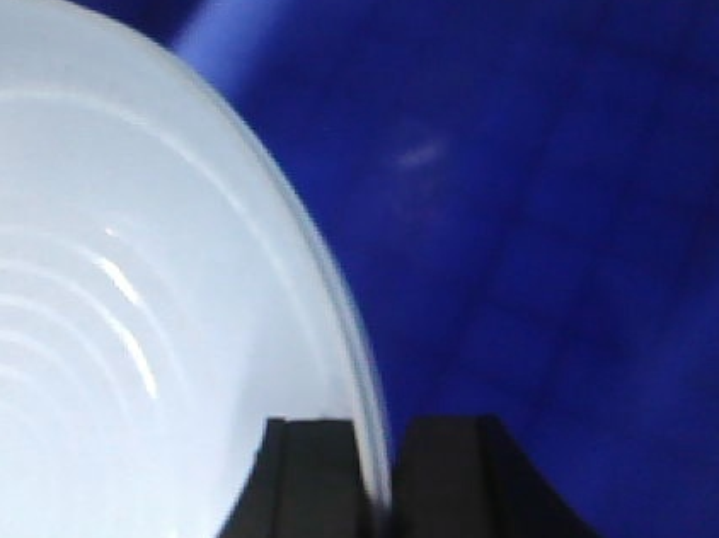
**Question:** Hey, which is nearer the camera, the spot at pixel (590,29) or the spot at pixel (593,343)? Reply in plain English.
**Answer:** Closer: the spot at pixel (593,343)

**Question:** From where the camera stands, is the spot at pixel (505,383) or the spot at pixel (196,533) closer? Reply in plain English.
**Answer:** The nearer one is the spot at pixel (196,533).

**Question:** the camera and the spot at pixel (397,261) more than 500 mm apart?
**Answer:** No

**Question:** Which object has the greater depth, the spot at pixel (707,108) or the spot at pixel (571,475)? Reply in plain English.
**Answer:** the spot at pixel (707,108)

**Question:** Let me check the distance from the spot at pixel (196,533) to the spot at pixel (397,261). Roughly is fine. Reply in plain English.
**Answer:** It's about 183 mm.

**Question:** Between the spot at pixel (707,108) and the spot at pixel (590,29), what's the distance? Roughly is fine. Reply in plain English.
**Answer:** It comes to 58 mm.

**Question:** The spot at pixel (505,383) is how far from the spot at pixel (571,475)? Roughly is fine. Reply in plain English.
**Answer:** About 36 mm apart.

